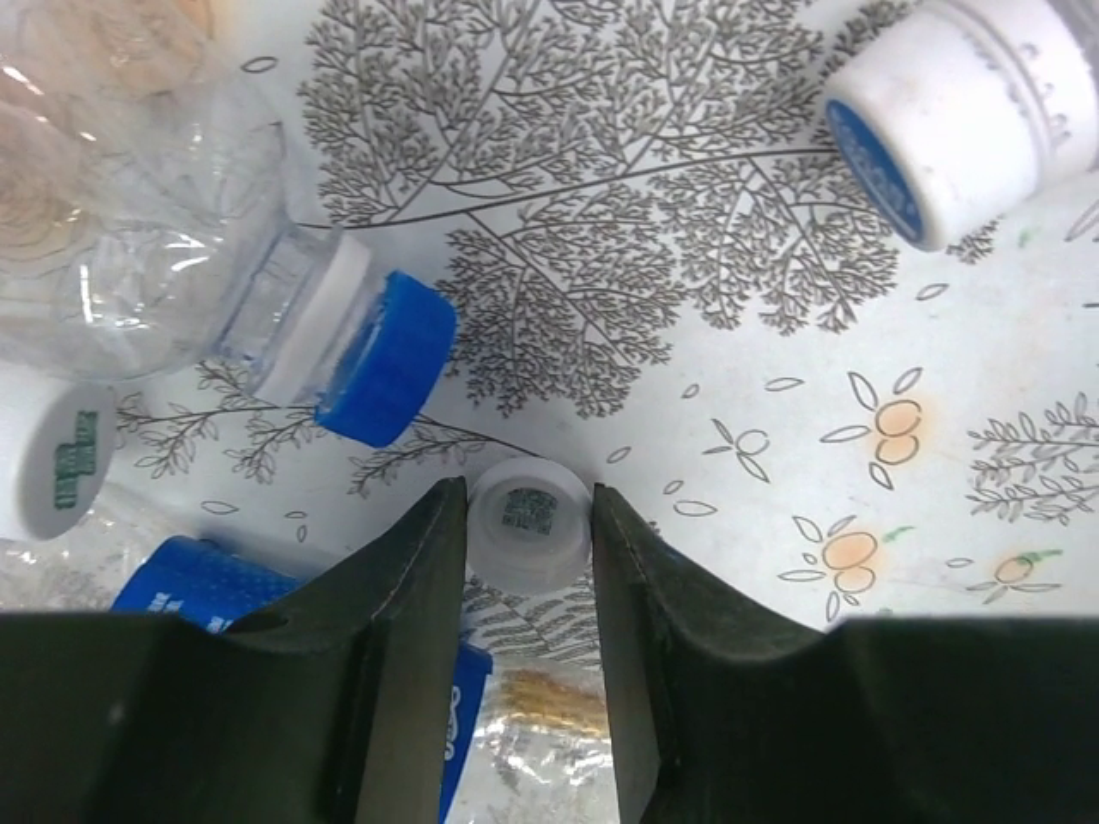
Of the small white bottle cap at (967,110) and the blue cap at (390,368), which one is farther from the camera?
The blue cap.
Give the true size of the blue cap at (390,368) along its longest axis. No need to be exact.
0.03 meters.
